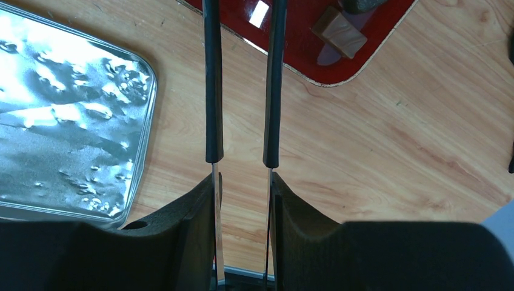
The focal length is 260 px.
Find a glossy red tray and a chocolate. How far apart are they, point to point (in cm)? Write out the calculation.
Glossy red tray: pixel (304, 43), depth ≈ 19.9 cm
Chocolate: pixel (334, 30), depth ≈ 18.1 cm
Gap in the image plane ≈ 1.8 cm
Depth gap = 19.9 - 18.1 = 1.8 cm
Straight-line distance = √(gap in the image plane² + depth gap²) = √(1.8² + 1.8²) = 2.5 cm
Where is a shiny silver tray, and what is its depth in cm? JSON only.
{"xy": [79, 84], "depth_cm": 19.2}
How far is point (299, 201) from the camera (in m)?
0.099
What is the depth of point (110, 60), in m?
0.186
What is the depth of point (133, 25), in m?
0.178
